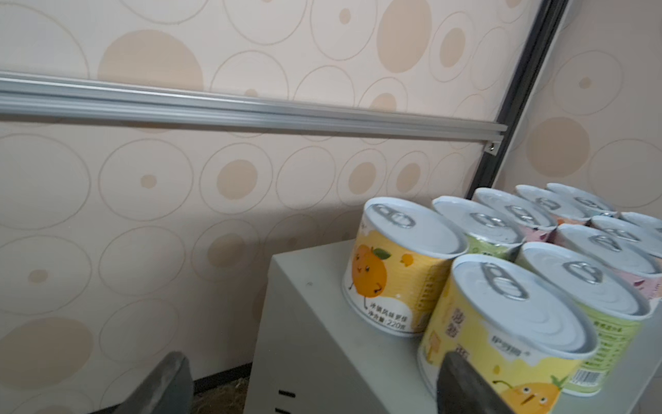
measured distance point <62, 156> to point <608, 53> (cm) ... 81.0
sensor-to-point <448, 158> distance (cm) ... 69.6
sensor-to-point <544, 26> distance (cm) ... 63.5
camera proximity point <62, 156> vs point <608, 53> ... point <62, 156>
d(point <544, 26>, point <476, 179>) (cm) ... 30.0
